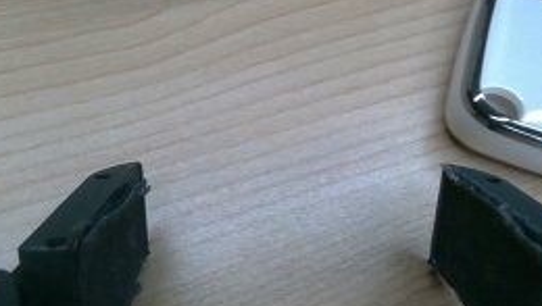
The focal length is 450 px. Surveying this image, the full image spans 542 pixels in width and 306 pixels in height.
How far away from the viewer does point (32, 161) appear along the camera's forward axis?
0.375 feet

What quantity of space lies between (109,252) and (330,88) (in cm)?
8.4

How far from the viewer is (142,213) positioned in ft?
0.281

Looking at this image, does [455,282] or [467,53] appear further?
[467,53]

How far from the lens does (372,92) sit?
0.135 m

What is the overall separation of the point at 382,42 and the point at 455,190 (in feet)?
0.242

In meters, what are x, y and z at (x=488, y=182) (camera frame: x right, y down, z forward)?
(0.039, 0.005, 0.084)

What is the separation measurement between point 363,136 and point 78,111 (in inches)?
3.13

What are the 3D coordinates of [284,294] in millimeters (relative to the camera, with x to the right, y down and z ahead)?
(3, 32, 101)

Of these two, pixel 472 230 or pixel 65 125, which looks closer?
pixel 472 230

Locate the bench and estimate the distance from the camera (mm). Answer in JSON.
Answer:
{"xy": [15, 75], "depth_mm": 129}

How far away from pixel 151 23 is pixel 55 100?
0.129 ft

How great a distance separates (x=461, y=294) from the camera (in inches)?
3.31

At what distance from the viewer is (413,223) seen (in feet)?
0.372

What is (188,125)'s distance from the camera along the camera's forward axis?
0.124 metres

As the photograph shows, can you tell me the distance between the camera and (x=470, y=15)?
147mm

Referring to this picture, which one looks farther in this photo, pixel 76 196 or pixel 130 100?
pixel 130 100

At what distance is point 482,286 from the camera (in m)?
0.078
